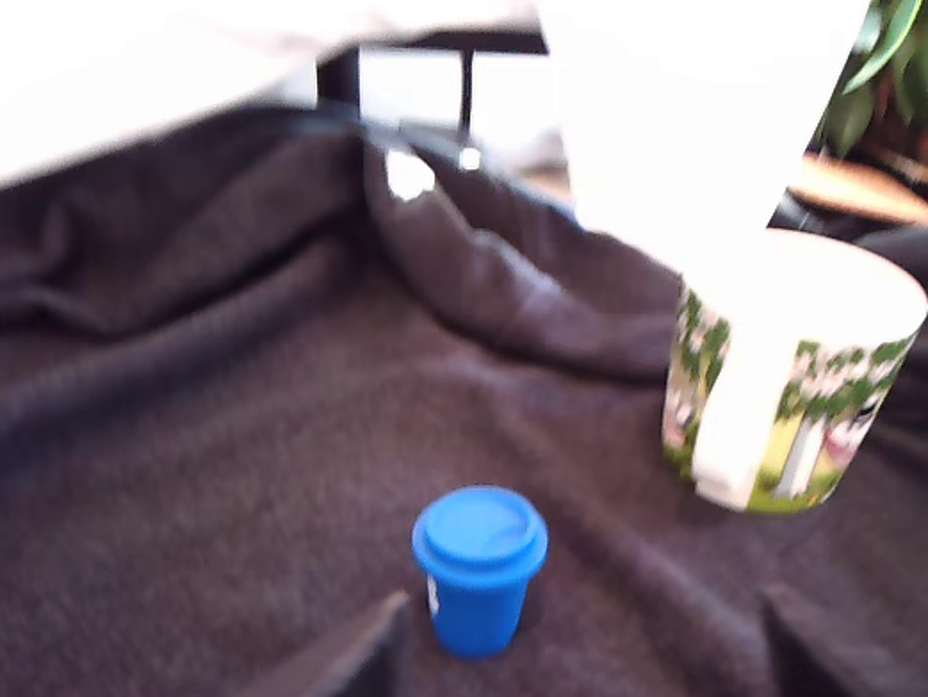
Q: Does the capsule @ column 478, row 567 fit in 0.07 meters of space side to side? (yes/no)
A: yes
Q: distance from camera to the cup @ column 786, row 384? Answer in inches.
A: about 10.1 inches
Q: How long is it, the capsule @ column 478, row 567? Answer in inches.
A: about 1.8 inches
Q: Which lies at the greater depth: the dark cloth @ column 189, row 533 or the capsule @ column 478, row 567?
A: the dark cloth
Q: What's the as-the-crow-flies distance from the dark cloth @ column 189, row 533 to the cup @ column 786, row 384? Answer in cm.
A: about 19.2 centimeters
